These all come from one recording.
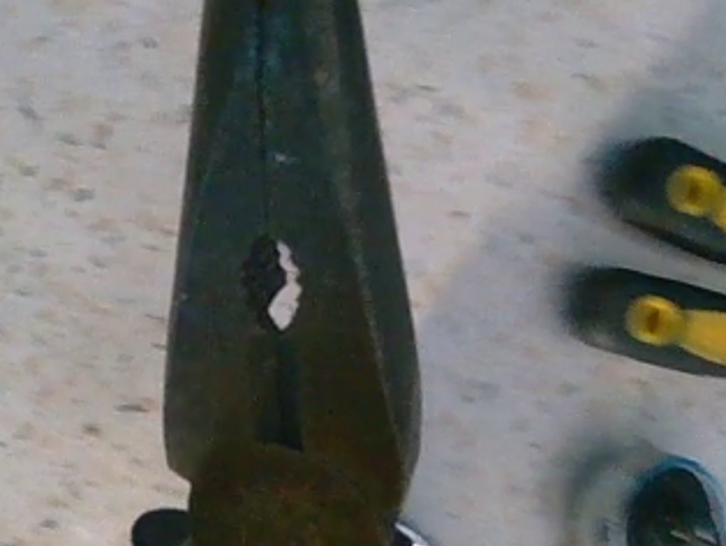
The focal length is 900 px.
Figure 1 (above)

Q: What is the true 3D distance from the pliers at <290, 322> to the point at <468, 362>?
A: Roughly 3.7in.
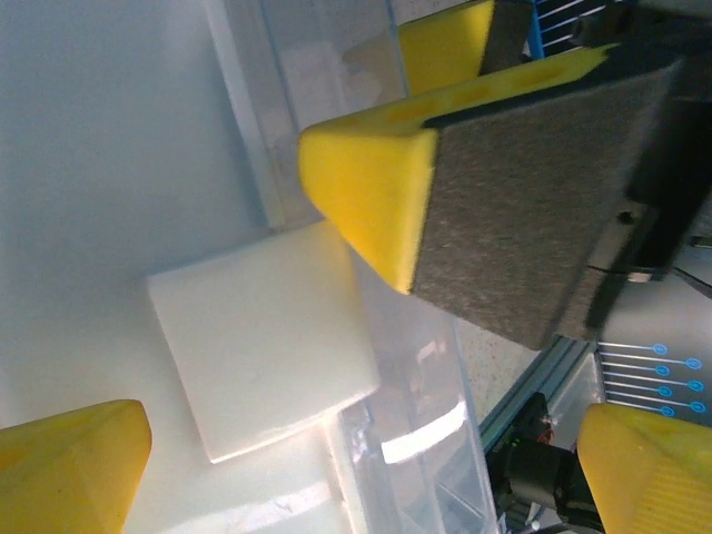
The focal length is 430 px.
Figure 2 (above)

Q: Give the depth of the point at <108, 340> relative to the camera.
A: The point at <108, 340> sits about 5.5in away.
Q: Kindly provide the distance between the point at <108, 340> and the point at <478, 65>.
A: Around 6.7in.
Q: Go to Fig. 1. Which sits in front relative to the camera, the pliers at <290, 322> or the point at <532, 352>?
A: The pliers at <290, 322> is the nearer one.
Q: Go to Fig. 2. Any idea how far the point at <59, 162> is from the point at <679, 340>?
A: About 29.4in.
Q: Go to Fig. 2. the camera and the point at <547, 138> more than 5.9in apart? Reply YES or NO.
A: NO.
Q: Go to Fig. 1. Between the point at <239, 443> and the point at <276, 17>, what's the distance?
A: Estimated: 1.5in.
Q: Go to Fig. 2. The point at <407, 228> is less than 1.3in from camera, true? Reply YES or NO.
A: NO.
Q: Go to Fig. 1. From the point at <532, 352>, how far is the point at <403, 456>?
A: Approximately 3.7in.
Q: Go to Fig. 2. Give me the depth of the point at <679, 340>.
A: It's roughly 24.2in from the lens.
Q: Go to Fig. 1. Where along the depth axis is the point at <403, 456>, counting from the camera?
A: Roughly 3.2in from the viewpoint.
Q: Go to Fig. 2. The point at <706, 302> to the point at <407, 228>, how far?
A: It comes to 26.7in.
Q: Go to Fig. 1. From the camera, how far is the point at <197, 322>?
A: 3.3in, roughly.
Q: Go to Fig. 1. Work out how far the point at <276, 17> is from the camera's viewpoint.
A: 3.1in from the camera.
